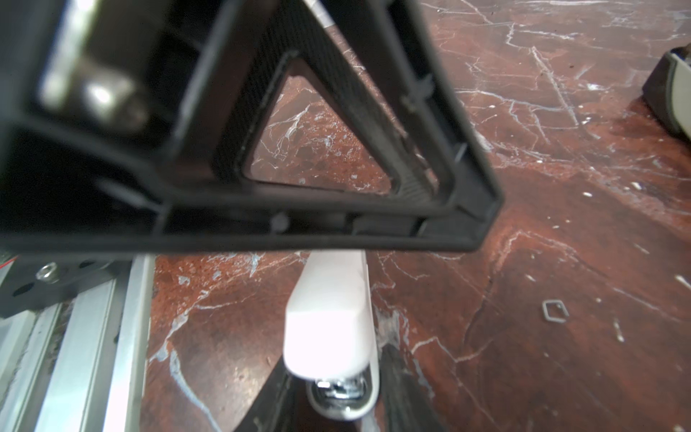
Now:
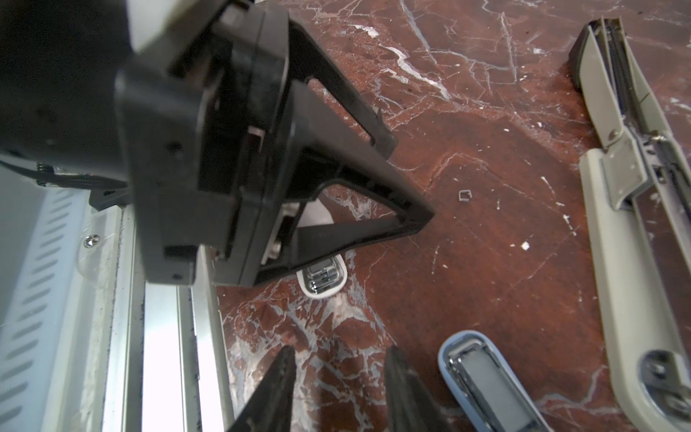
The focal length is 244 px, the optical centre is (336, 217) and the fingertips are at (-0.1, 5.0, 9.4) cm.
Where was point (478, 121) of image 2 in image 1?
[540, 180]
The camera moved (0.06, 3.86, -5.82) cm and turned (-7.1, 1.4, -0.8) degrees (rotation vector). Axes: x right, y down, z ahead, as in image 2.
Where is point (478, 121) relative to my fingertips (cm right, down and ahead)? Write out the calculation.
Same point in image 1: (540, 180)
Lens distortion: small
With the camera's turn undone = (540, 180) rotated by (7.1, -1.4, 0.8) degrees = (536, 152)
Shift in x = 536 − 478 = 58 px
Pixels from centre = 536 − 336 = 200 px
Depth = (focal length × move right − pixels from centre × move ahead) / shift = (244 × 0.06 − 200 × (-5.82)) / 58 = (14.64 − (-1164)) / 58 = 1178.64 / 58 = 20.3 cm
Right of the camera ≈ 11.9 cm
Down from the camera ≈ -7.5 cm
Offset = (right, down, depth) − fingertips = (11.9, -7.5, 20.3) − (-0.1, 5.0, 9.4) = (12.0, -12.5, 10.9) cm
Would the fingertips close on that exact spot? no
